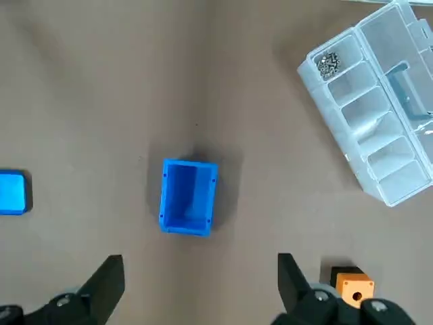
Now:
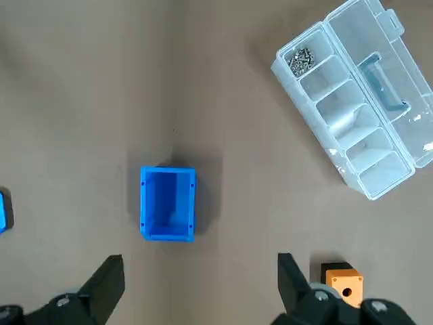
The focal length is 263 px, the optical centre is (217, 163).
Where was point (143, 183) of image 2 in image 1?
[165, 176]
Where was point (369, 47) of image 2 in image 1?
[398, 56]
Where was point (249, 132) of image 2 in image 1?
[271, 132]
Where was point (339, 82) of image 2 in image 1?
[366, 88]
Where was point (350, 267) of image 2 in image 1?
[361, 272]
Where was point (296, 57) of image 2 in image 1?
[323, 61]
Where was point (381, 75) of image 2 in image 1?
[408, 84]
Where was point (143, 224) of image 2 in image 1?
[162, 216]
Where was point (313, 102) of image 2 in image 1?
[339, 106]
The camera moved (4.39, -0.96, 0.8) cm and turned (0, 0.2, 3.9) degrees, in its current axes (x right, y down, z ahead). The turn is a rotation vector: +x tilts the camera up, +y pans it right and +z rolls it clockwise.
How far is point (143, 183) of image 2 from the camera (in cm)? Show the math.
Match in image 1: (165, 176)
Lens distortion: small
With the camera's turn undone = (165, 176) rotated by (0, -0.2, -3.9) degrees = (165, 180)
Parallax in x = 165 - 143 = 22 px
Pixels from centre = 165 - 217 = -52 px
Depth = (focal length × move right - pixels from centre × move ahead) / parallax = (263 × 4.39 - (-52) × 0.8) / 22 = (1154.57 - (-41.6)) / 22 = 1196.17 / 22 = 54.4 cm
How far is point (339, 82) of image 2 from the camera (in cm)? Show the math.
Match in image 1: (366, 88)
Lens distortion: small
With the camera's turn undone = (366, 88) rotated by (0, -0.2, -3.9) degrees = (359, 78)
Parallax in x = 359 - 339 = 20 px
Pixels from centre = 359 - 217 = 142 px
Depth = (focal length × move right - pixels from centre × move ahead) / parallax = (263 × 4.39 - 142 × 0.8) / 20 = (1154.57 - 113.6) / 20 = 1040.97 / 20 = 52.0 cm
